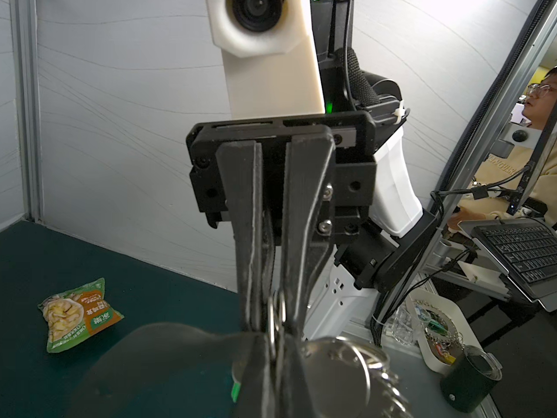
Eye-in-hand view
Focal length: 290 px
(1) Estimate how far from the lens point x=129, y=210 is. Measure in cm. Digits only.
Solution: 81.0
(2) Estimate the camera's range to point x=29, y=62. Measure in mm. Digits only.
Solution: 676
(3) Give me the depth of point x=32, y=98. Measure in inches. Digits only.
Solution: 28.0
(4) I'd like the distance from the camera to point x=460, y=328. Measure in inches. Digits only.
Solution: 36.1
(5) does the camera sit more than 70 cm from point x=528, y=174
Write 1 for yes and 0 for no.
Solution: 0
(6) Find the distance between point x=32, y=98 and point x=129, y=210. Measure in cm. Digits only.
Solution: 34.8
